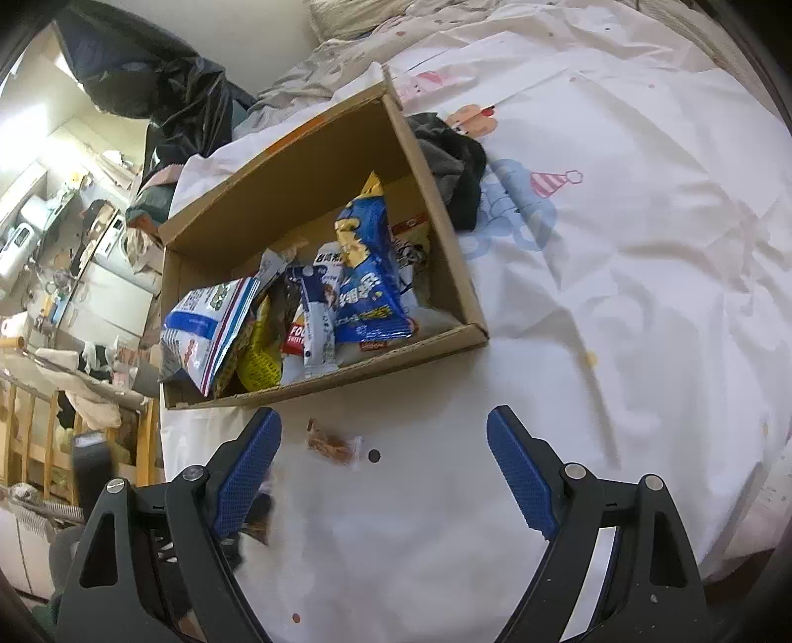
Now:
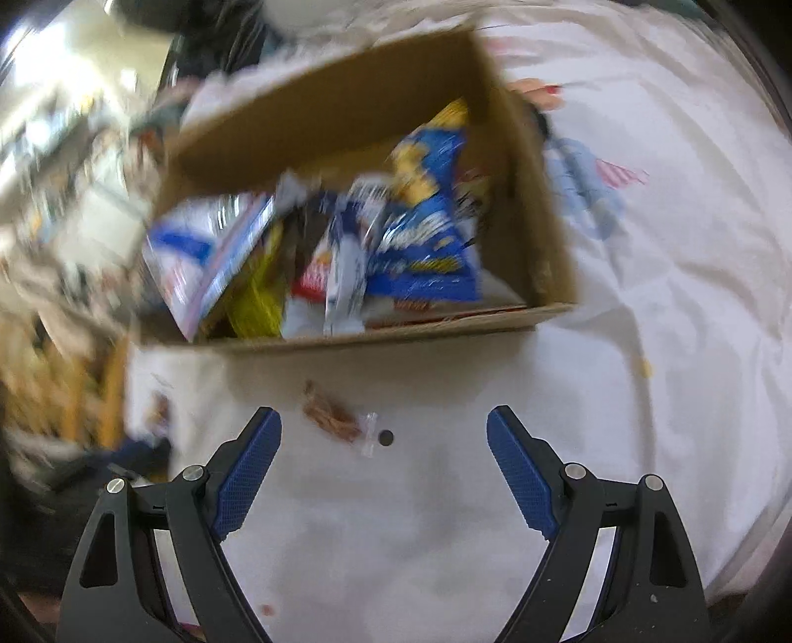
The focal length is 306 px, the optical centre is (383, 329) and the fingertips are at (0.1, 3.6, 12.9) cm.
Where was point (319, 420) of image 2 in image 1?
[319, 448]
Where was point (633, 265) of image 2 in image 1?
[570, 265]
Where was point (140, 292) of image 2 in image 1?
[163, 364]
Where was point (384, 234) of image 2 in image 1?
[340, 293]
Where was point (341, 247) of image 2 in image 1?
[309, 309]
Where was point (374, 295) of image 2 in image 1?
[343, 342]
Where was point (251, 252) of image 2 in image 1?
[244, 321]
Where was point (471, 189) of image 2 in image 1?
[410, 237]
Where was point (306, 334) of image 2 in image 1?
[298, 380]
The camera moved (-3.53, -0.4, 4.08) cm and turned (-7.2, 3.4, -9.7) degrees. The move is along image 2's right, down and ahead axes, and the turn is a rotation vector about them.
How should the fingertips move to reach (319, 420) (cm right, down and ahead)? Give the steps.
Same point in image 1: (319, 448)
Lens distortion: too large to triangulate
Depth by eye ≈ 19.3 cm
Right of the camera ≈ -4.2 cm
Down from the camera ≈ 6.0 cm
From the fingertips = (right, down, depth) − fingertips = (-4.2, 6.0, 19.3) − (0.1, 3.6, 12.9) = (-4.3, 2.4, 6.4) cm
If I closed now, would that point be between the fingertips? no
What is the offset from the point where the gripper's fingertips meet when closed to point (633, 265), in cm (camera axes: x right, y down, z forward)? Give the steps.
Same point in image 1: (570, 265)
Lens distortion: too large to triangulate
Depth by eye ≈ 15.3 cm
Right of the camera ≈ 17.1 cm
Down from the camera ≈ -4.4 cm
From the fingertips = (right, down, depth) − fingertips = (17.1, -4.4, 15.3) − (0.1, 3.6, 12.9) = (17.0, -8.0, 2.4) cm
If I closed now, would that point be between the fingertips? no
